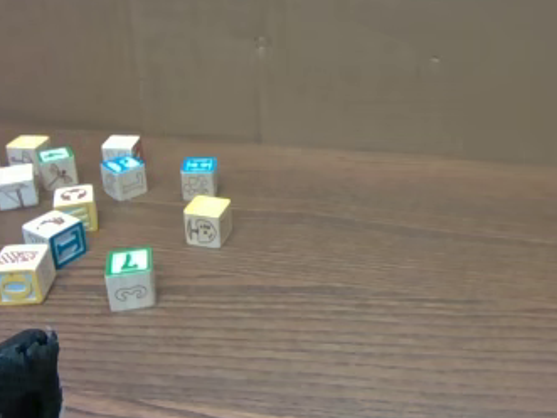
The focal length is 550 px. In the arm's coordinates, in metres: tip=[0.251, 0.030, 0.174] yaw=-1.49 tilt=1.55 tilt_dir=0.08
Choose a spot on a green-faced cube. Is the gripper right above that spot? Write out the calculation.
Green-faced cube: at (128, 270)
Going straight down, the gripper lands: below the image
Offset right in the image ≈ -0.145 m
Offset up in the image ≈ 0.227 m
Image right, in the arm's axes = (cos(yaw), sin(yaw)) = (cos(-1.49), sin(-1.49)) = (0.081, -0.997)
Image up, in the arm's axes = (-sin(yaw), cos(yaw)) = (0.997, 0.081)
Move = offset right · image right + offset up · image up = -0.145 · (0.081, -0.997) + 0.227 · (0.997, 0.081) = (0.215, 0.163) m
Goal = tip + move = (0.251, 0.030) + (0.215, 0.163) = (0.466, 0.193) m
Length of the move = √(0.215² + 0.163²) = 0.270 m
Lined up (within 0.02 m)? 0.270 ≥ 0.02, so no
